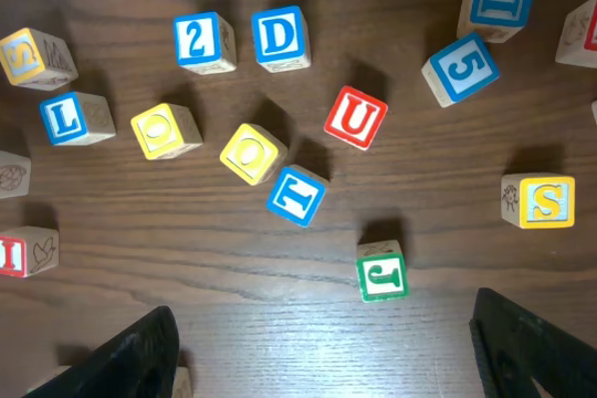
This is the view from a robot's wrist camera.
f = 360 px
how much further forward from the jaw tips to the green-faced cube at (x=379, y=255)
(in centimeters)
11.9

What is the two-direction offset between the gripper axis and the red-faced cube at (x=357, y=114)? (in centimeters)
right 2.5, up 2.7

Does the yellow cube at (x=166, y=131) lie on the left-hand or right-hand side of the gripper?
left

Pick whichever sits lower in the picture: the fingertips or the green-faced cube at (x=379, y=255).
the fingertips

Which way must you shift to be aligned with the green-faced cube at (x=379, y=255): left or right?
right

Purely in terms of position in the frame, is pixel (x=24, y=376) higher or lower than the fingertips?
lower

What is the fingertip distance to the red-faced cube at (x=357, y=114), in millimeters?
150

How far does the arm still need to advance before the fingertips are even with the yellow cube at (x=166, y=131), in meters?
0.158

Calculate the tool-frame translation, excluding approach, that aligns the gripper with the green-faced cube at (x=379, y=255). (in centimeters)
right 4.1, down 5.6

